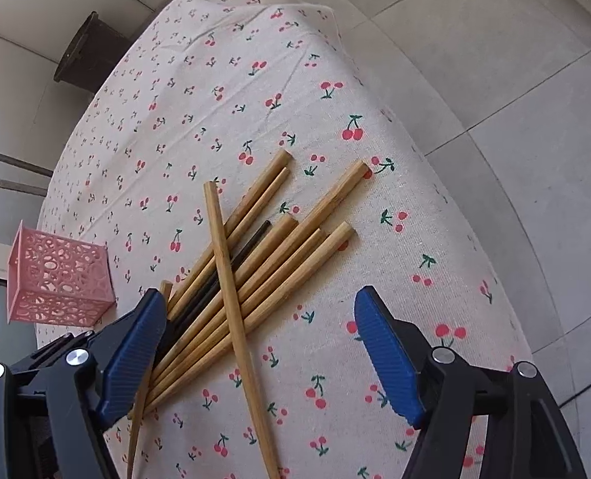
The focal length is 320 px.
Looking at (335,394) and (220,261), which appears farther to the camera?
(220,261)

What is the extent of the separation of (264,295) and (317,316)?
34 mm

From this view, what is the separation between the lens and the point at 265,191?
7.46 inches

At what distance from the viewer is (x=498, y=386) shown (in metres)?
0.07

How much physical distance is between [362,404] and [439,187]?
11.8cm

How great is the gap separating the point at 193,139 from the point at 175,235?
8.1 centimetres

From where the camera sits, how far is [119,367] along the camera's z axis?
0.07m

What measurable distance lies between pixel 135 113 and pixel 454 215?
32.2 cm

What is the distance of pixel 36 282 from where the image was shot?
200 millimetres

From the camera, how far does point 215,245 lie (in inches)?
7.30

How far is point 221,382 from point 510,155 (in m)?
0.41

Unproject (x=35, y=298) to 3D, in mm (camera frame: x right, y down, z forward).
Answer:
(-222, 58, 201)

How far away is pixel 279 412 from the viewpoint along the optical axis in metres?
0.16

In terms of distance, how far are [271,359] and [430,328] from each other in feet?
0.29

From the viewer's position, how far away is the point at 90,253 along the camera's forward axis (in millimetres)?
270

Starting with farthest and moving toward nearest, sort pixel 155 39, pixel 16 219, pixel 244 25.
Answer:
pixel 16 219
pixel 155 39
pixel 244 25

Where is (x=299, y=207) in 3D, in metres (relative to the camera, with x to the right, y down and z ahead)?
(0.002, -0.018, 0.177)

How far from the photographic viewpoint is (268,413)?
162 millimetres

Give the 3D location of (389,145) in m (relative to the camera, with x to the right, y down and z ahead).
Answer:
(0.051, -0.049, 0.156)

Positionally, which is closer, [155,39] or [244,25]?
[244,25]

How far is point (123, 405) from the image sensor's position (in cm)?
6.9

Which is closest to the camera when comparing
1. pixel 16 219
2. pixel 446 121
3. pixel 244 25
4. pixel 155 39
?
pixel 244 25

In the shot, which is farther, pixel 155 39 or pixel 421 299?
pixel 155 39
